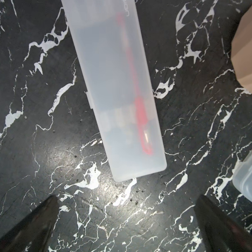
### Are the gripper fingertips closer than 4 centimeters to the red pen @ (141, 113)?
no

